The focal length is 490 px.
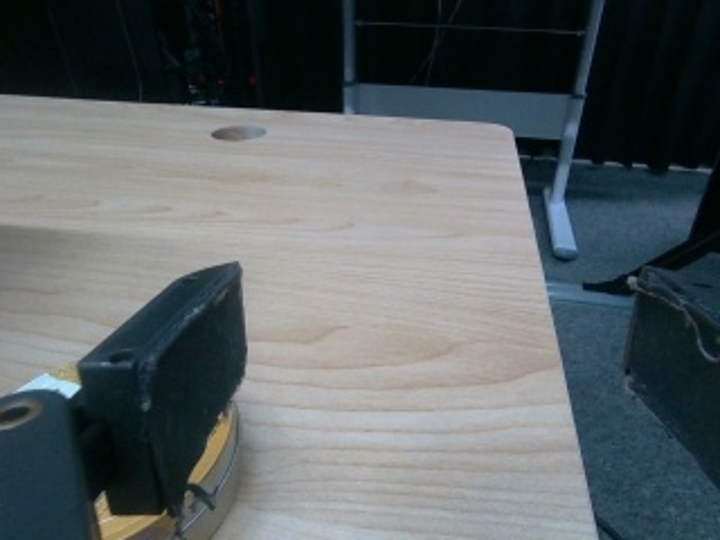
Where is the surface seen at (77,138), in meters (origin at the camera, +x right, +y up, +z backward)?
(-0.246, 0.115, -0.438)

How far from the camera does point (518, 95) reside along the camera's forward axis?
154.0cm

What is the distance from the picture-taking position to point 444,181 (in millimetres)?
353

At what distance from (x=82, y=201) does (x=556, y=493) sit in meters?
0.318

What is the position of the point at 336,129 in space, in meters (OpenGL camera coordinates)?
(-0.022, 0.132, -0.462)

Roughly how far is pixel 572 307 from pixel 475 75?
96.2cm

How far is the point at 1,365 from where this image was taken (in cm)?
19.4

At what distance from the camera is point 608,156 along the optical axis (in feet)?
6.467

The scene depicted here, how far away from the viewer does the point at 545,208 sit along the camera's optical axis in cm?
169.1

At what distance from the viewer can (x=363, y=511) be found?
0.140 meters

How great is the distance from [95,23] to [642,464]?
73.38 inches

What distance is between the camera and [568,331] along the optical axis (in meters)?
1.185

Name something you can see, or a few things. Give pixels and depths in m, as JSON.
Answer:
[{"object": "tin", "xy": [210, 473], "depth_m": 0.133}]

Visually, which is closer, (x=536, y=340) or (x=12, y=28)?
(x=536, y=340)

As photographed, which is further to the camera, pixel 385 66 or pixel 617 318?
pixel 385 66

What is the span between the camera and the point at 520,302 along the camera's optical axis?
22.5 cm

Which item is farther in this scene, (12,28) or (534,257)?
(12,28)

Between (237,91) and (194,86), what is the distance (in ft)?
0.520
